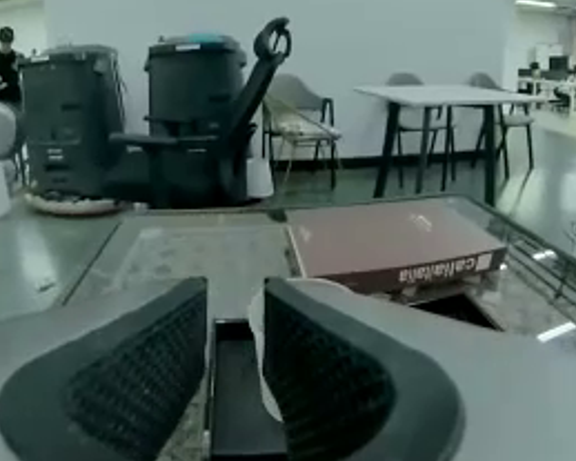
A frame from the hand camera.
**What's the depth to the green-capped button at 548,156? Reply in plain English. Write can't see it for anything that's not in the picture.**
can't see it

